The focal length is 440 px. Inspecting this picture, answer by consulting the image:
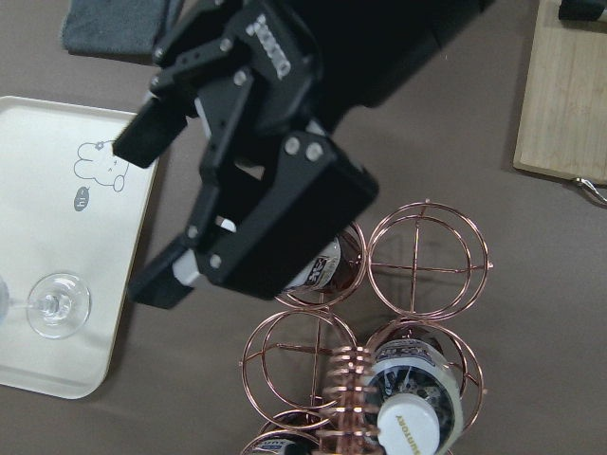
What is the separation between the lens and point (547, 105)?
0.457 metres

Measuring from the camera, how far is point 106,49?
51.0 centimetres

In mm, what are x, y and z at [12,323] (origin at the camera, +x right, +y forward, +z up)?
(-310, 468, -100)

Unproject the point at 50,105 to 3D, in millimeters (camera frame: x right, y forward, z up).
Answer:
(-292, 507, 144)

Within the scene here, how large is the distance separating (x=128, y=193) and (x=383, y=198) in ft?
0.911

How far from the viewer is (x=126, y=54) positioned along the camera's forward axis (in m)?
0.516

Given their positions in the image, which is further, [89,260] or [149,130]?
[89,260]

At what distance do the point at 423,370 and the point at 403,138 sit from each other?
26.0 centimetres

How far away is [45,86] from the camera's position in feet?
1.692

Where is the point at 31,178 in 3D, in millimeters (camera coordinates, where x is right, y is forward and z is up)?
(-306, 495, 58)

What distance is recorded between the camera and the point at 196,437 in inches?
17.17

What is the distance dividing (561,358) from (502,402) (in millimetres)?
72

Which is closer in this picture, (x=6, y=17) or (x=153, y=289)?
(x=153, y=289)

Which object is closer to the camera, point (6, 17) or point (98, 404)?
point (98, 404)

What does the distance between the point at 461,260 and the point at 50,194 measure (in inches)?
17.71

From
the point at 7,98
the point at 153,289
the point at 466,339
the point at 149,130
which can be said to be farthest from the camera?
the point at 7,98

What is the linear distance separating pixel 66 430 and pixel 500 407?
0.430 meters

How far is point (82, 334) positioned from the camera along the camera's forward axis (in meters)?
0.461

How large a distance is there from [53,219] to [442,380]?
0.429 metres

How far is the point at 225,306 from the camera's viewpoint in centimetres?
45.7

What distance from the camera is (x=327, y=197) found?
4.95 inches

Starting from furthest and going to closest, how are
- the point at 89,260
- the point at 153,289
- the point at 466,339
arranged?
1. the point at 89,260
2. the point at 466,339
3. the point at 153,289

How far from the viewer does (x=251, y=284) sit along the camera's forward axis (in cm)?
14.1
